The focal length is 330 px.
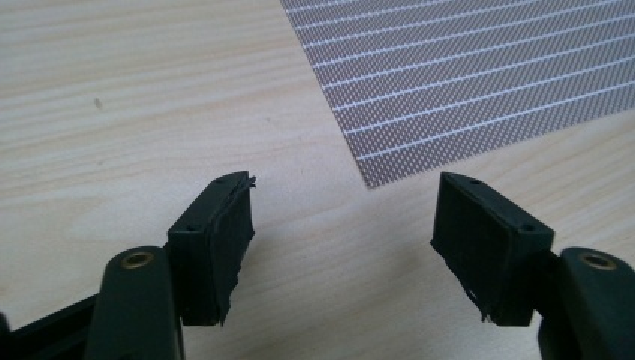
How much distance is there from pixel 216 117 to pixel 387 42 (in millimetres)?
88

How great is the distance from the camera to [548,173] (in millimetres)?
128

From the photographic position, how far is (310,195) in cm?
11.9

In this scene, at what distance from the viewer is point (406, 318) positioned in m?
0.102

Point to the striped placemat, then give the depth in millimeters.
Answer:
(479,74), 150 millimeters

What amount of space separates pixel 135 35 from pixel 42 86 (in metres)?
0.044

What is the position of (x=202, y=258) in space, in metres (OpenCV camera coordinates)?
(-0.024, 0.016, 0.067)

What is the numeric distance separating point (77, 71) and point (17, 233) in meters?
0.072

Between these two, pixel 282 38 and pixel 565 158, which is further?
pixel 282 38

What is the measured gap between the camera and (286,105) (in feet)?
0.447

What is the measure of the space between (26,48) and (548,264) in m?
0.207

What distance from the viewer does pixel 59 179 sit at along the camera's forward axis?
11.7 cm

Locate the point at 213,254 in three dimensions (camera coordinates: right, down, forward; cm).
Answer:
(-2.2, 1.6, 6.8)

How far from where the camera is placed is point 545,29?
0.544ft

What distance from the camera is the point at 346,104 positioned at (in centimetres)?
13.8

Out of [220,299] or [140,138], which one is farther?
[140,138]

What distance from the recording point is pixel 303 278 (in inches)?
4.19
